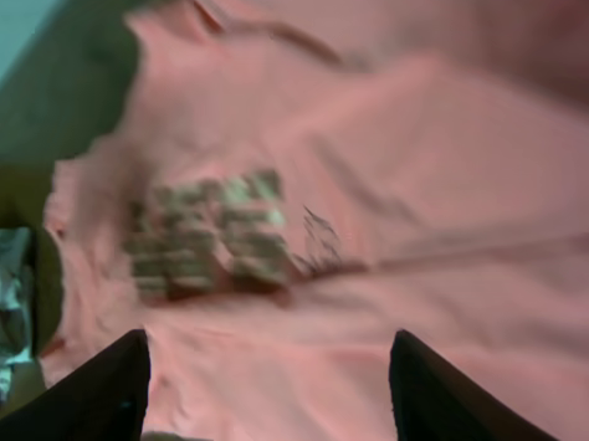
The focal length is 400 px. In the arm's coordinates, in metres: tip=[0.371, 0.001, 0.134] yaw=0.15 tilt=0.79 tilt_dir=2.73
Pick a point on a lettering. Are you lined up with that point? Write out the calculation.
Lettering: at (206, 230)
Going straight down, the gripper lands at: (452, 278)
Error right in the image ~ -0.188 m
Error up in the image ~ 0.014 m
Image right, in the arm's axes = (cos(yaw), sin(yaw)) = (cos(0.15), sin(0.15)) = (0.989, 0.149)
Image up, in the arm's axes = (-sin(yaw), cos(yaw)) = (-0.149, 0.989)
Move = error right * image right + error up * image up = -0.188 * (0.989, 0.149) + 0.014 * (-0.149, 0.989) = (-0.188, -0.014) m
New position = tip + move = (0.371, 0.001) + (-0.188, -0.014) = (0.183, -0.013) m
Distance to move = sqrt((-0.188)**2 + (-0.014)**2) = 0.189 m
Lined up (within 0.02 m)? 0.189 >= 0.02, so no
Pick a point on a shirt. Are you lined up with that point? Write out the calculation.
Shirt: at (472, 242)
Going straight down, the gripper lands at: (452, 278)
Error right in the image ~ 0.009 m
Error up in the image ~ 0.019 m
Image right, in the arm's axes = (cos(yaw), sin(yaw)) = (cos(0.15), sin(0.15)) = (0.989, 0.149)
Image up, in the arm's axes = (-sin(yaw), cos(yaw)) = (-0.149, 0.989)
Move = error right * image right + error up * image up = 0.009 * (0.989, 0.149) + 0.019 * (-0.149, 0.989) = (0.006, 0.020) m
New position = tip + move = (0.371, 0.001) + (0.006, 0.020) = (0.377, 0.021) m
Distance to move = sqrt(0.006**2 + 0.020**2) = 0.021 m
Lined up (within 0.02 m)? 0.021 >= 0.02, so no
